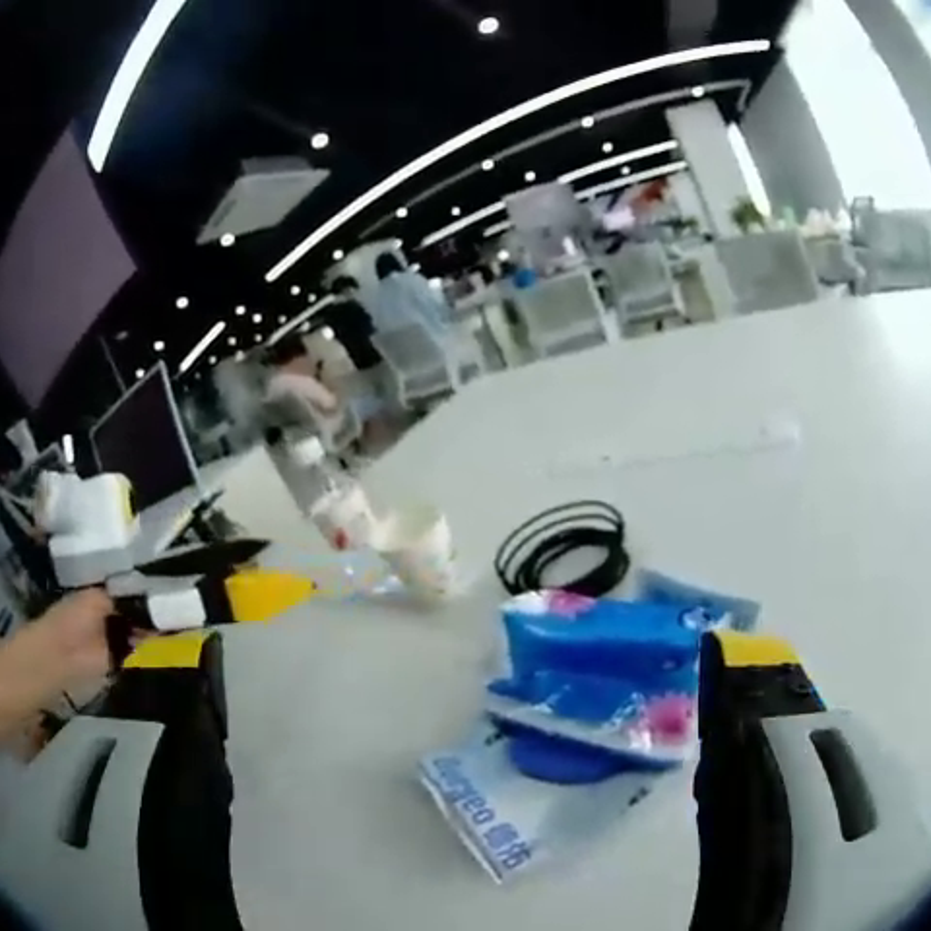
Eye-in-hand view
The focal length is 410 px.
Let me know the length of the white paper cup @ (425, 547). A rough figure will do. 0.1 metres.
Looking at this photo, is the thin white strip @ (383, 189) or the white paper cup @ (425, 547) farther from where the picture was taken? The thin white strip.
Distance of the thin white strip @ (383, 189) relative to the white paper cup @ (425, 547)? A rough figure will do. 4.6 metres.
